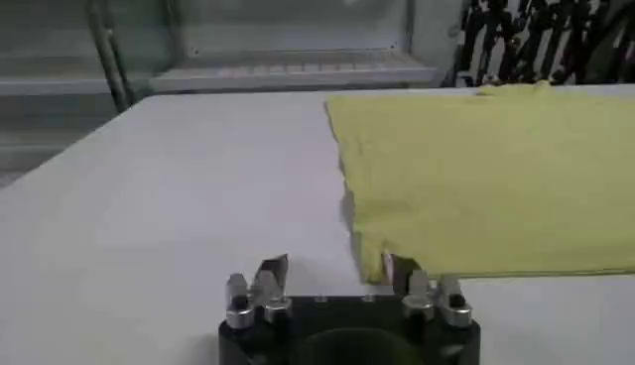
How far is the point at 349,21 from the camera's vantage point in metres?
1.28

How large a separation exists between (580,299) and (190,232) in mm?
272

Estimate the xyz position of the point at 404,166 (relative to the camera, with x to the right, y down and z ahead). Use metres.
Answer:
(0.091, -0.022, 0.346)

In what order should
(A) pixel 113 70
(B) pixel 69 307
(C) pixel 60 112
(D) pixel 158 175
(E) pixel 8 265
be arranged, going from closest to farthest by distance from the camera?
1. (B) pixel 69 307
2. (E) pixel 8 265
3. (D) pixel 158 175
4. (A) pixel 113 70
5. (C) pixel 60 112

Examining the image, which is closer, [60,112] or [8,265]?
[8,265]

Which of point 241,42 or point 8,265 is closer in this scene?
point 8,265

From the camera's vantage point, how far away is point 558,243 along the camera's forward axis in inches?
9.41

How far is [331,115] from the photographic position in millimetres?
492

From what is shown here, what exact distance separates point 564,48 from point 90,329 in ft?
5.45

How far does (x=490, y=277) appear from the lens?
217 millimetres

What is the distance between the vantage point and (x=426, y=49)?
132.4 centimetres

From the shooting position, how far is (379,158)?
36.4 cm

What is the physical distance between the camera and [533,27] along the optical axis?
43.13 inches

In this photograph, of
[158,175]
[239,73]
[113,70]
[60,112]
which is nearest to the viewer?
[158,175]

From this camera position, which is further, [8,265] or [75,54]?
[75,54]

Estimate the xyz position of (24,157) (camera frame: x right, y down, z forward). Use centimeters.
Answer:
(-123.4, -12.4, 136.4)

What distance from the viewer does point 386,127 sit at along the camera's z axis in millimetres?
445

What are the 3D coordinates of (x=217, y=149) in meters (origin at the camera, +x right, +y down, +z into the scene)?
(-0.124, -0.046, 0.402)

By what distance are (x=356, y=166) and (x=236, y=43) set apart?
1155 millimetres

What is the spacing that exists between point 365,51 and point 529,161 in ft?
3.56

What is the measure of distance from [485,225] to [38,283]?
32.5 cm

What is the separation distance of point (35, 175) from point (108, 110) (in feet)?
3.87

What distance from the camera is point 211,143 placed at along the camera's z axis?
42.1 centimetres
